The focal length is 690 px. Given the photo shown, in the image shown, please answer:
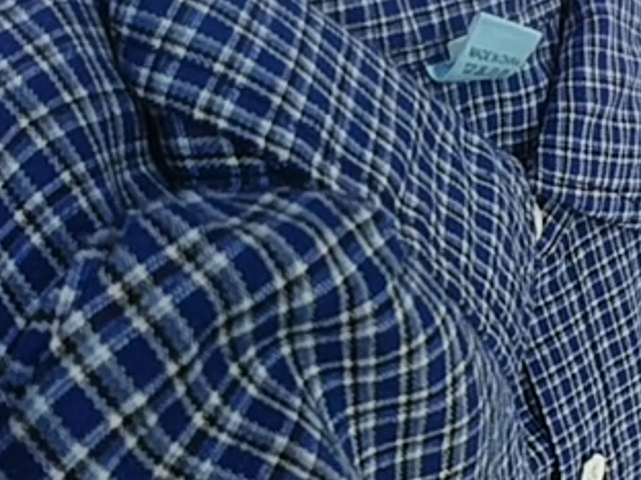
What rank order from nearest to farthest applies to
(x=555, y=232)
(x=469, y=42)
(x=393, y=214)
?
(x=393, y=214)
(x=469, y=42)
(x=555, y=232)

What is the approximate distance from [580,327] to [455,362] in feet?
0.278

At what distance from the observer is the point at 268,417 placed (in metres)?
0.078

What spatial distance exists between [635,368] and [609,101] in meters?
0.076

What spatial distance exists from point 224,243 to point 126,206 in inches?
0.70

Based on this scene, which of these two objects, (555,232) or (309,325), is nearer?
(309,325)

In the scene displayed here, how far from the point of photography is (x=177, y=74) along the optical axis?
97mm

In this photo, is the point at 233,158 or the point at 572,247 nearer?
the point at 233,158

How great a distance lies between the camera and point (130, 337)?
69mm

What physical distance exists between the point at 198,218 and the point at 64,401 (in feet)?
0.101

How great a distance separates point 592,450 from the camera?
17.5cm

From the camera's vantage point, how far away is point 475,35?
145 millimetres

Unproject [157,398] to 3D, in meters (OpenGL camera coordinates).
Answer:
(-0.017, -0.017, -0.070)

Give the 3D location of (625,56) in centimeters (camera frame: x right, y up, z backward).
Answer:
(8.2, 4.9, -16.9)

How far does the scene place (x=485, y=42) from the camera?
147 mm

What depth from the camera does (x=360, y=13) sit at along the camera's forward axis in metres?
0.132

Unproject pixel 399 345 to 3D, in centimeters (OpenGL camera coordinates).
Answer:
(1.1, -1.5, -9.7)

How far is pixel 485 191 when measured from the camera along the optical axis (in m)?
0.145

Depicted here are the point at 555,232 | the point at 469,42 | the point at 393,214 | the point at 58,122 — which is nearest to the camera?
the point at 58,122

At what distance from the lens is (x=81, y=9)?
0.304 ft

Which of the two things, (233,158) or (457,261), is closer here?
(233,158)

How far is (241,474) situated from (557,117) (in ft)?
0.413

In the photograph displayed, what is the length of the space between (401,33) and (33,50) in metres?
0.078
